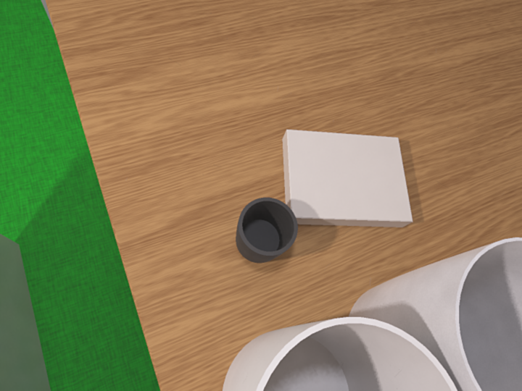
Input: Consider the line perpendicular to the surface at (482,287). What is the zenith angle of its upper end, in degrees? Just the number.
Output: 89
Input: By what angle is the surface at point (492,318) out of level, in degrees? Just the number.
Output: 88
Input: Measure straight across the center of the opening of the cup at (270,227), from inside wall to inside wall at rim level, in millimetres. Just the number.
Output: 42
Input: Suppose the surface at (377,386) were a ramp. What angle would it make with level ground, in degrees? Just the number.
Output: 89
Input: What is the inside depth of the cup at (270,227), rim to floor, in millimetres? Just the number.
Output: 43
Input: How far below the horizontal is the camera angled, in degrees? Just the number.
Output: 67
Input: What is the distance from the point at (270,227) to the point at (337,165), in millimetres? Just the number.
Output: 89
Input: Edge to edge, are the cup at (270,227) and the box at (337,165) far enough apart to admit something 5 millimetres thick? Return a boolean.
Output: True
